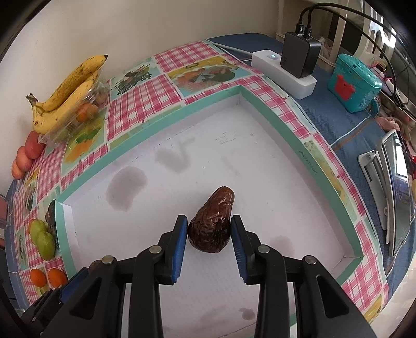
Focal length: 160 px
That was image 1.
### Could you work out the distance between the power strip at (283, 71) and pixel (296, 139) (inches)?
Around 5.3 in.

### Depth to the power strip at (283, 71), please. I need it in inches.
Around 7.0 in.

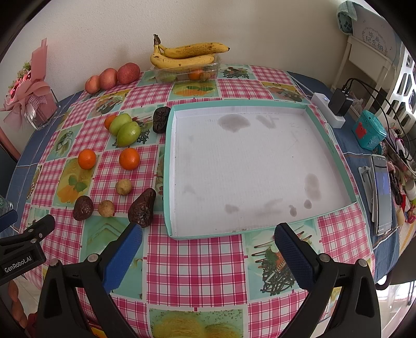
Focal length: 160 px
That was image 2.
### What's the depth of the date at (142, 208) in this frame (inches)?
Around 7.3 in.

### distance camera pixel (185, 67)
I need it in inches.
Around 12.5 in.

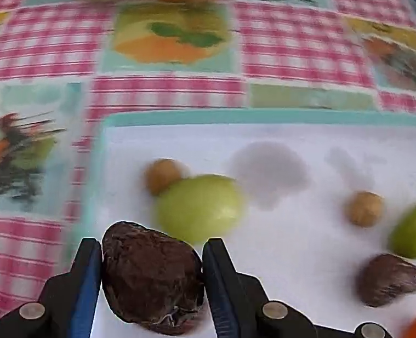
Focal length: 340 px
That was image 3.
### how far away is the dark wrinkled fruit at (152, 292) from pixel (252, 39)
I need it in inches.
Around 9.9 in.

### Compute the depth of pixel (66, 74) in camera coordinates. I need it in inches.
Around 10.2 in.

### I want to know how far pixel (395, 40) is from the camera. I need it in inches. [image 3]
Around 12.5 in.

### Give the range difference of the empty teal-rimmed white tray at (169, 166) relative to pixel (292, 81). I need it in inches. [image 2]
Around -6.7 in.

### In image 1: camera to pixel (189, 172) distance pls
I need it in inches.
Around 6.4 in.

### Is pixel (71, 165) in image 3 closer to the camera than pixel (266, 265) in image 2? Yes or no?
No.

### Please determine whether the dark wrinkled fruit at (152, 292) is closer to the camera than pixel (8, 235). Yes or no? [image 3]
Yes.

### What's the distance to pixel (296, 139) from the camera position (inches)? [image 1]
Around 5.1 in.

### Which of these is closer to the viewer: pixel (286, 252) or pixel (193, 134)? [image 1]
Pixel (286, 252).

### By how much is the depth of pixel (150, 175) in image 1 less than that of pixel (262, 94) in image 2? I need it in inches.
6.4 in.

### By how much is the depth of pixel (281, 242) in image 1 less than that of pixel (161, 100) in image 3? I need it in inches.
5.0 in.

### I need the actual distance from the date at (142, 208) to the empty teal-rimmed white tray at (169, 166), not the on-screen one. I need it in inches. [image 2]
Around 2.8 in.

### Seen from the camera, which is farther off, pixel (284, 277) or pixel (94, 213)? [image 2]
Pixel (94, 213).

